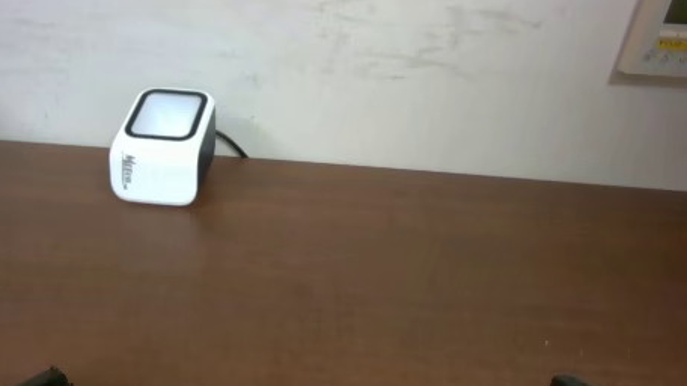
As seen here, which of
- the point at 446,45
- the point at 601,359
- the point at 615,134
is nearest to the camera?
the point at 601,359

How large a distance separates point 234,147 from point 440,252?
30.3 centimetres

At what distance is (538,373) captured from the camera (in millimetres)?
341

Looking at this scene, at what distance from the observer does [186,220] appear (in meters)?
0.47

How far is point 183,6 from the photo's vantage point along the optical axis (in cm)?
55.4

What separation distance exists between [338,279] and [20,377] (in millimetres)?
239

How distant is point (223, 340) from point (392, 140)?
37.2cm

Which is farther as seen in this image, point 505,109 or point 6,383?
point 505,109

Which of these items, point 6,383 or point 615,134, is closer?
point 6,383

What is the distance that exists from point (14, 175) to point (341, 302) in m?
0.41

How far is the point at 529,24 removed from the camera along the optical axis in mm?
579

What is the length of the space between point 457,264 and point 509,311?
0.07 m

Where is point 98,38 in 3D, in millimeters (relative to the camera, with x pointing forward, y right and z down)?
(564, -289, -183)

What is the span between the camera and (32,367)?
0.29 metres

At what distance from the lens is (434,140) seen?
2.080 ft

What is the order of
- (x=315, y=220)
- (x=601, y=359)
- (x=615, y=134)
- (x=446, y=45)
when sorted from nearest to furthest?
(x=601, y=359) < (x=315, y=220) < (x=446, y=45) < (x=615, y=134)

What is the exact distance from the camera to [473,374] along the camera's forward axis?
332mm

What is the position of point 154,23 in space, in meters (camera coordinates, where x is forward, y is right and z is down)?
(0.559, -0.219, -0.196)

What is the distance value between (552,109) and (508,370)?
1.269ft

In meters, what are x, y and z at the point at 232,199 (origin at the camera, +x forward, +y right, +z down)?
(0.520, -0.120, 0.007)

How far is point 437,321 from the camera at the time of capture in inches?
14.88

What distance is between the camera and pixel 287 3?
1.828ft

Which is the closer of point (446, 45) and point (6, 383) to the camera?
point (6, 383)
